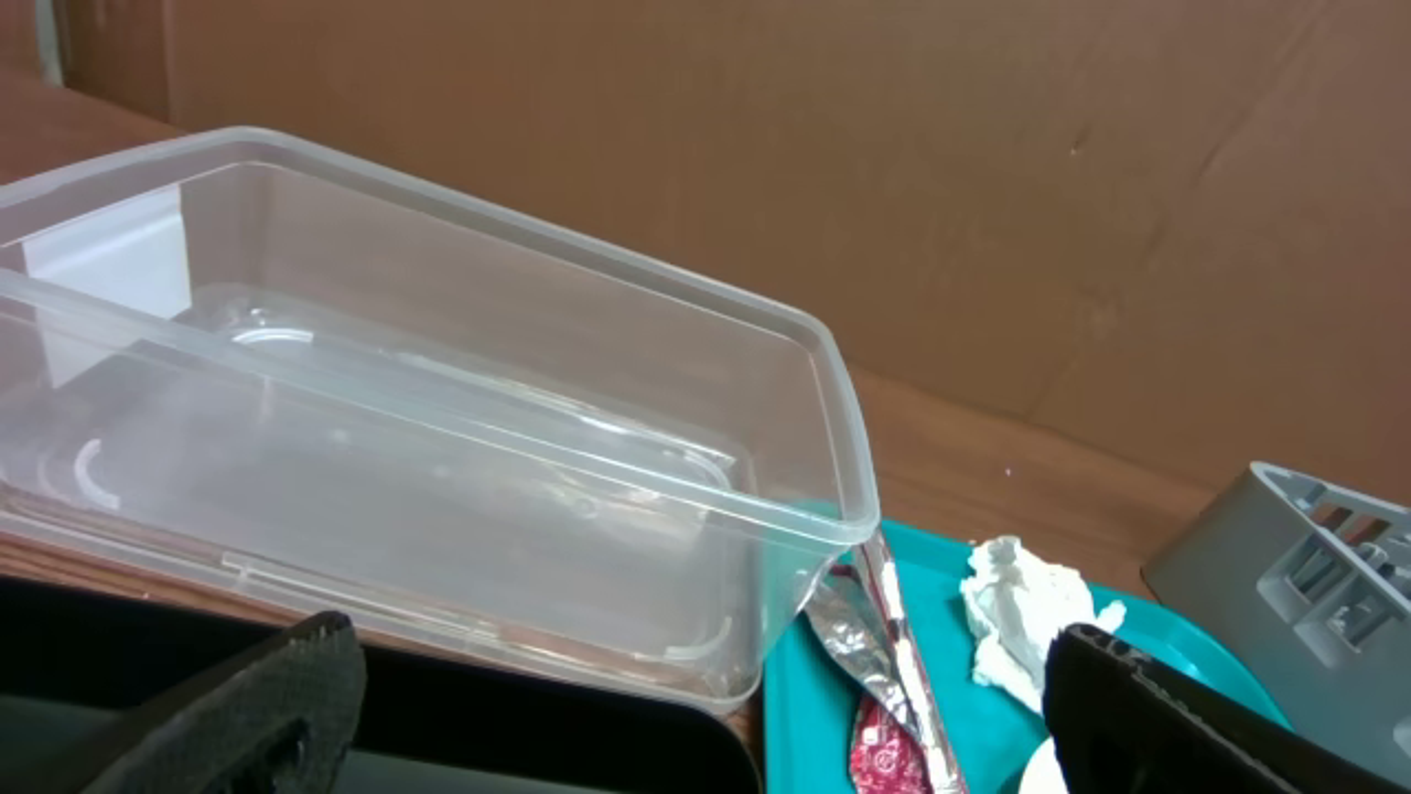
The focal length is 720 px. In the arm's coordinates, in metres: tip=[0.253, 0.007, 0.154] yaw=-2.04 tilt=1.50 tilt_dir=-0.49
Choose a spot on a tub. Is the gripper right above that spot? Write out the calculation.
Tub: at (442, 486)
Spot straight below the gripper: below the picture
Error right in the picture ≈ -0.061 m
Error up in the picture ≈ 0.135 m
Picture right, in the arm's axes = (cos(yaw), sin(yaw)) = (cos(-2.04), sin(-2.04)) = (-0.452, -0.892)
Picture up, in the arm's axes = (-sin(yaw), cos(yaw)) = (0.892, -0.452)
Move = error right × picture right + error up × picture up = -0.061 × (-0.452, -0.892) + 0.135 × (0.892, -0.452) = (0.148, -0.007) m
New position = tip + move = (0.253, 0.007) + (0.148, -0.007) = (0.401, 0.000) m
Length of the move = √(0.148² + (-0.007)²) = 0.148 m
Lined up (within 0.02 m)? 0.148 ≥ 0.02, so no
